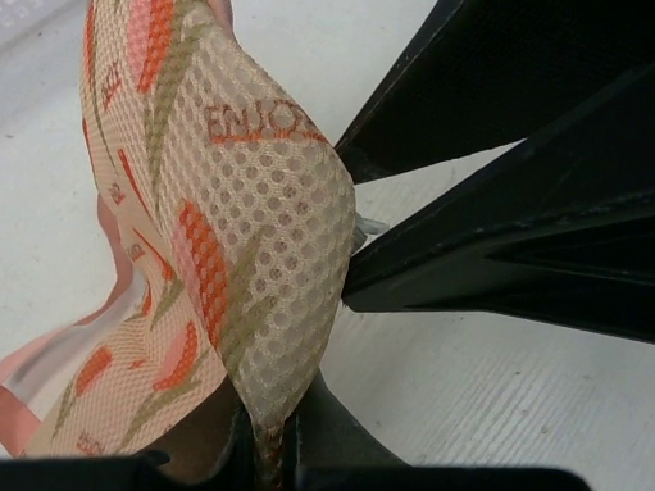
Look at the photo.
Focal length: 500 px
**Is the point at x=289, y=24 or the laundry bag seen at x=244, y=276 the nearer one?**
laundry bag seen at x=244, y=276

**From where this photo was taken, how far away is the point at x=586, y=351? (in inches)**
9.5

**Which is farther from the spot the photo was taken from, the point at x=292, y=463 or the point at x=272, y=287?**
point at x=272, y=287

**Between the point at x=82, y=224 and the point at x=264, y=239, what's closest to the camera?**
point at x=264, y=239

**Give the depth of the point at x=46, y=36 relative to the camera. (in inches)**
12.4

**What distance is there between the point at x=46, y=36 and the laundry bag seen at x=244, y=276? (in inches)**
12.2

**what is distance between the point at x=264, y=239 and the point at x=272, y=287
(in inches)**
0.3

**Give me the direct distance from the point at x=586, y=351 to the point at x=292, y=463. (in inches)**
8.6

